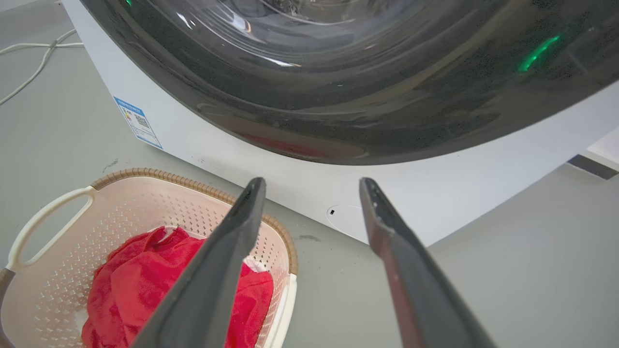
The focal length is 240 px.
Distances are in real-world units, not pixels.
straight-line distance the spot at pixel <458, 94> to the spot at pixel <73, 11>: 47 centimeters
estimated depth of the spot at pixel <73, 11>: 30 centimeters
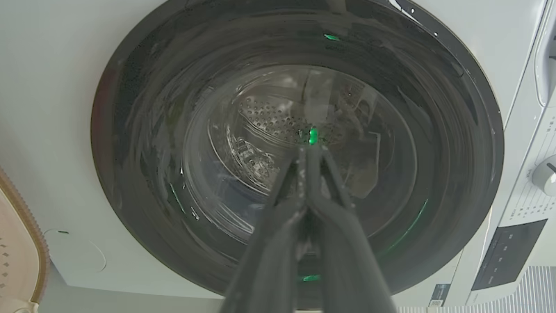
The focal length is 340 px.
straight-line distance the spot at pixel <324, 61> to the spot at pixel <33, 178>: 47 centimeters
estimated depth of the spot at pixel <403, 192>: 44 centimeters
